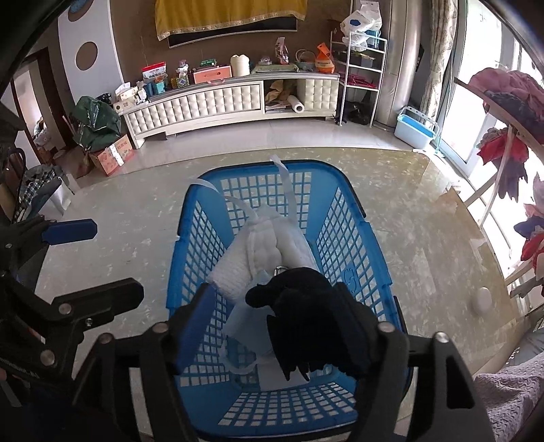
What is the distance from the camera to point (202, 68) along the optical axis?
3.546 feet

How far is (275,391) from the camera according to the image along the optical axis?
19.4 centimetres

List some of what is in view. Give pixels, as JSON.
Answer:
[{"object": "black plush toy", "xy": [302, 312]}, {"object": "blue basket", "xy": [357, 268]}]

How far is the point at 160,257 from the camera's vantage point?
33.0cm

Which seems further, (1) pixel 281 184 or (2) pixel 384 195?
(2) pixel 384 195

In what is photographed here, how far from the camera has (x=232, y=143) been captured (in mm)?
1346

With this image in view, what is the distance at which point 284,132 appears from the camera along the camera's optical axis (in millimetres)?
1422

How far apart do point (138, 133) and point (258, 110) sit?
102.5 centimetres

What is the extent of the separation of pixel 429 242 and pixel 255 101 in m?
1.514

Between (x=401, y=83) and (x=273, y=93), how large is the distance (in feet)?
3.660

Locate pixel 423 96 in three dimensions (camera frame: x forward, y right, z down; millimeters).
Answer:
(1178, 1323, -1198)

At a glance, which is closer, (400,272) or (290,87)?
(400,272)

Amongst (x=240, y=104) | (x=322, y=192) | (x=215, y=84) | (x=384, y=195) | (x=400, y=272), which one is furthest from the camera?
(x=240, y=104)

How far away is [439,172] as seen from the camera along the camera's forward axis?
479 mm

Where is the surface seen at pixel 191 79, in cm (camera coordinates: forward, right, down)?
(113.1, -59.4, -111.4)

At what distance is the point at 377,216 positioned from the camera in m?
0.376

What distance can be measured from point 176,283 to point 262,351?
0.429 feet

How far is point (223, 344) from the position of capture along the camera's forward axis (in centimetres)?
21.4
